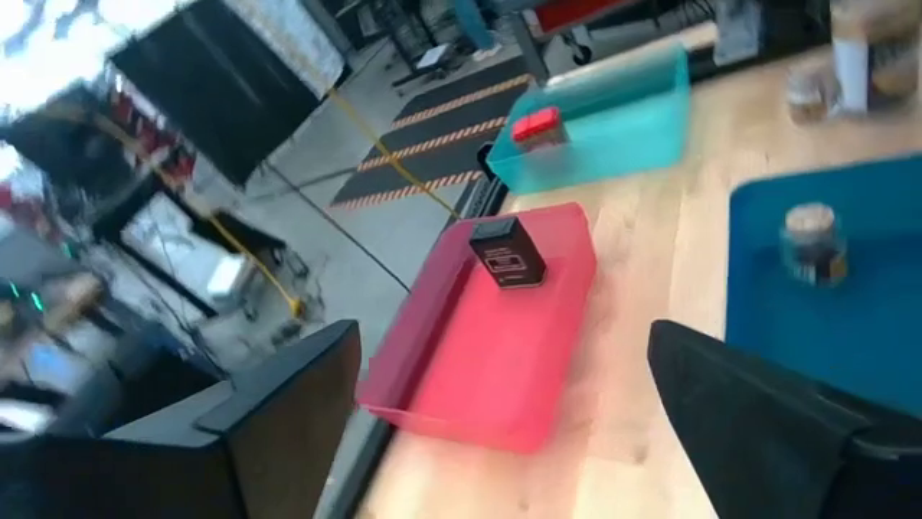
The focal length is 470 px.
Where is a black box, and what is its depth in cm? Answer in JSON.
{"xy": [504, 247], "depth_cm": 50.4}
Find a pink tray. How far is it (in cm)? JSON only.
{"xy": [466, 379], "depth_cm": 49.0}
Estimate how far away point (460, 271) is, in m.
0.597
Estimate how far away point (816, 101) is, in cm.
46.9
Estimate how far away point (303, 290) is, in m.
2.886
